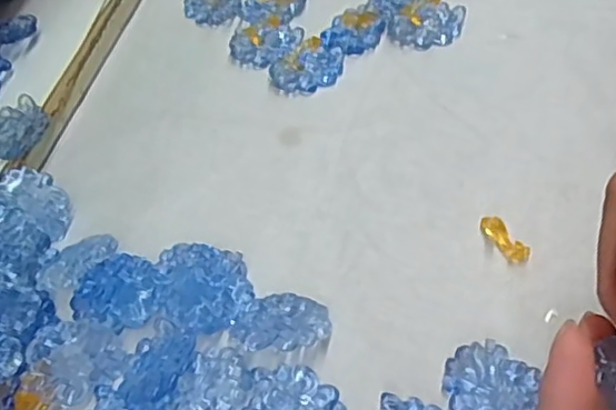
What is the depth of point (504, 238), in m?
0.254
